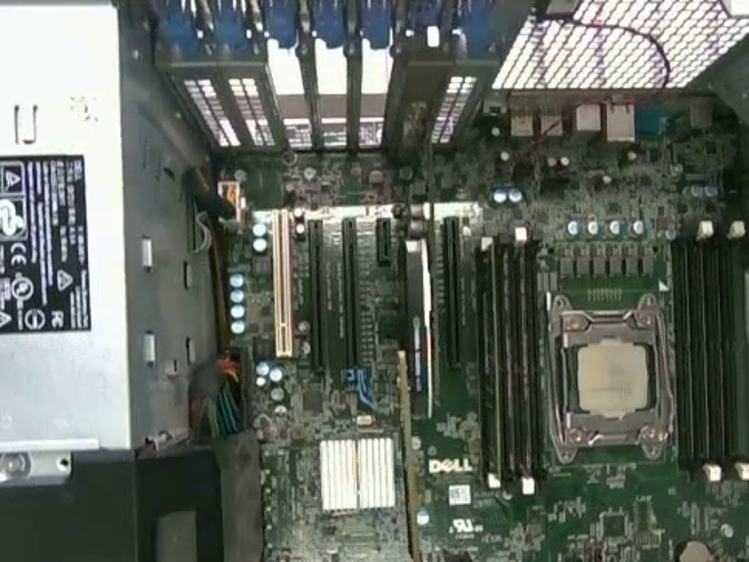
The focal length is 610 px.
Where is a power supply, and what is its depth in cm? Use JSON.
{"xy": [30, 220], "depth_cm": 21.9}
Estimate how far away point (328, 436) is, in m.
0.371
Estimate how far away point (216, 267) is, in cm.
36.0
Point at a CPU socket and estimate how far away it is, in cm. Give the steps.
Position in the image: (609, 375)
Edges: (607, 310), (612, 445)
Apparent span = sqrt((612 - 607)^2 + (445 - 310)^2) = 135 px
Physical span: about 8.3 cm
Depth = focal length * physical span / apparent span = 610 * 8.3 / 135 = 37.5 cm
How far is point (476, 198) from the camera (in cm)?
37.6
